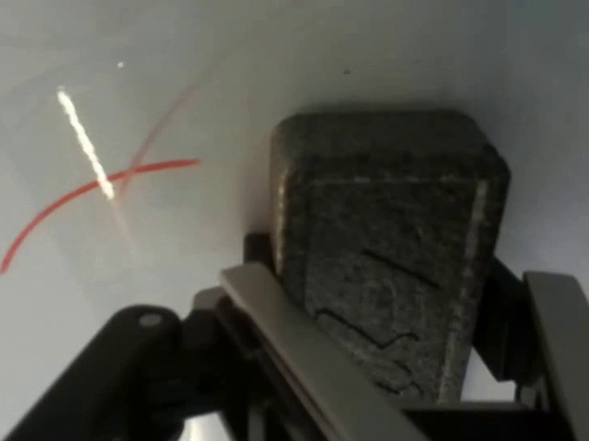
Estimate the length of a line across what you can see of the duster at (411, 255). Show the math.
True span ≈ 4.8 cm
Edges: (272, 253), (492, 257)
Span in the image = √((492 − 272)² + (257 − 253)²) = 220 px
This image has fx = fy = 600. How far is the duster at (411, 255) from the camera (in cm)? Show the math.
Depth = focal length × true span / span in the image = 600 × 4.8 / 220 = 13.1 cm
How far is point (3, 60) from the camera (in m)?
0.142
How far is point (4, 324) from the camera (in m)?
0.176
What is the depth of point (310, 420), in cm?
8.5
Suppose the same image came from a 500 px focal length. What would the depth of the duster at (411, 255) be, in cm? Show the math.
Depth = focal length × true span / span in the image = 500 × 4.8 / 220 = 10.9 cm
